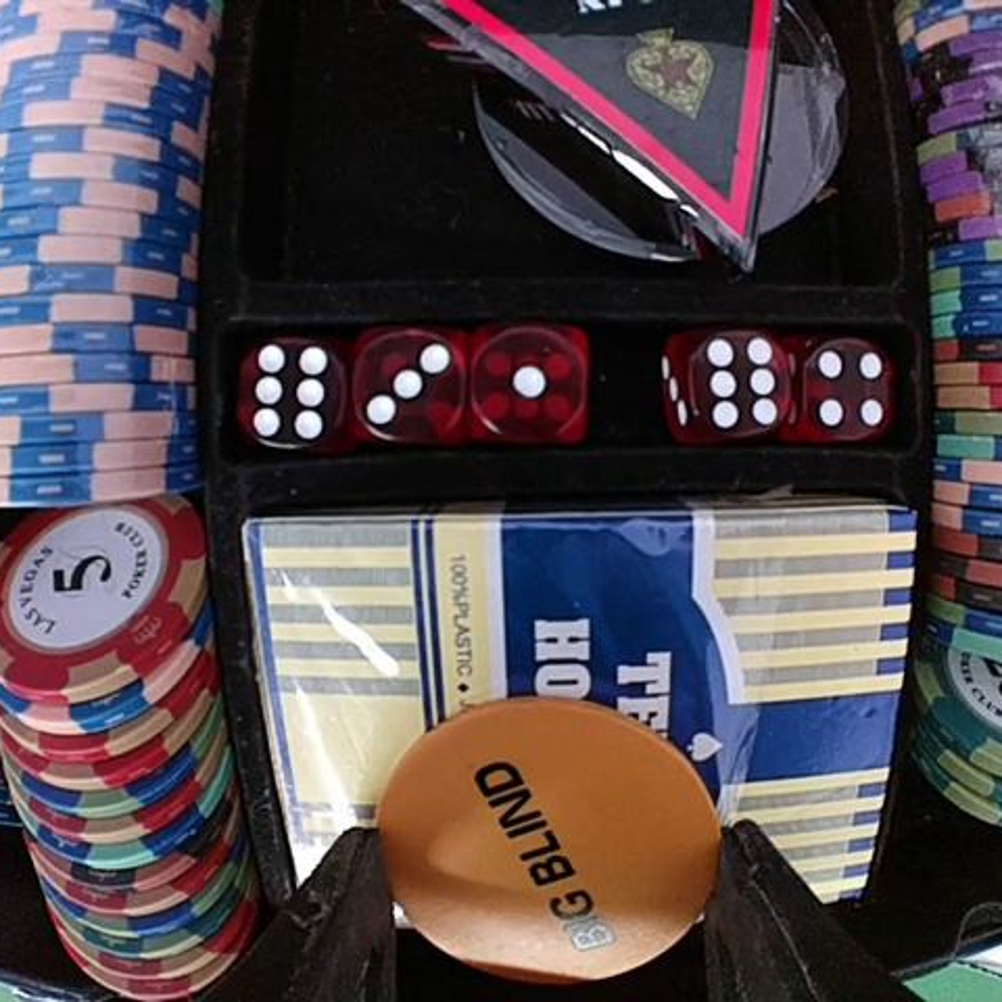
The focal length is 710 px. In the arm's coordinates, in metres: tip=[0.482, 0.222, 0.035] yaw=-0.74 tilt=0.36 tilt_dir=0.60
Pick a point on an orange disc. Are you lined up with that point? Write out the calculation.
Orange disc: pixel (550, 833)
Going straight down, the gripper lands at: (552, 861)
Offset right in the image ≈ 0.000 m
Offset up in the image ≈ 0.008 m
Image right, in the arm's axes = (cos(yaw), sin(yaw)) = (cos(-0.74), sin(-0.74)) = (0.738, -0.674)
Image up, in the arm's axes = (-sin(yaw), cos(yaw)) = (0.674, 0.738)
Move = offset right × image right + offset up × image up = 0.000 × (0.738, -0.674) + 0.008 × (0.674, 0.738) = (0.005, 0.006) m
Target = tip + move = (0.482, 0.222) + (0.005, 0.006) = (0.487, 0.228) m
Length of the move = √(0.005² + 0.006²) = 0.008 m
Lined up (within 0.02 m)? 0.008 < 0.02, so yes
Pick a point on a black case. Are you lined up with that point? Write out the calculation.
Black case: pixel (360, 209)
Going straight down, the gripper lands at: (552, 861)
Offset right in the image ≈ -0.025 m
Offset up in the image ≈ 0.096 m
Image right, in the arm's axes = (cos(yaw), sin(yaw)) = (cos(-0.74), sin(-0.74)) = (0.738, -0.674)
Image up, in the arm's axes = (-sin(yaw), cos(yaw)) = (0.674, 0.738)
Move = offset right × image right + offset up × image up = -0.025 × (0.738, -0.674) + 0.096 × (0.674, 0.738) = (0.046, 0.088) m
Target = tip + move = (0.482, 0.222) + (0.046, 0.088) = (0.528, 0.310) m
Length of the move = √(0.046² + 0.088²) = 0.099 m
Lined up (within 0.02 m)? 0.099 ≥ 0.02, so no
